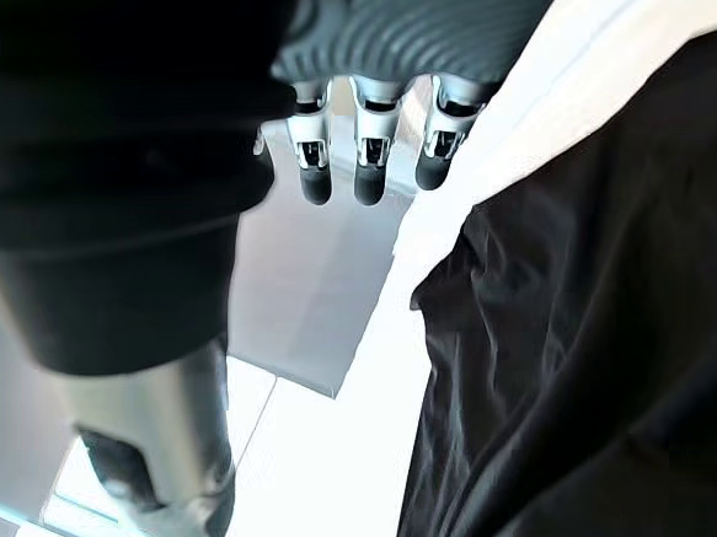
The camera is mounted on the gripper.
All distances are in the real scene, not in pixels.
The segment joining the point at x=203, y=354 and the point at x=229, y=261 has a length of 17 mm.
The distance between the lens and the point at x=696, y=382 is 149 mm.
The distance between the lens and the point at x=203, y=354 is 63 mm.
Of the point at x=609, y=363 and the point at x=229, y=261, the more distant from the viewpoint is the point at x=609, y=363.
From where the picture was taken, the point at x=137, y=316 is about 55 mm away.
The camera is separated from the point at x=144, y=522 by 72 mm.
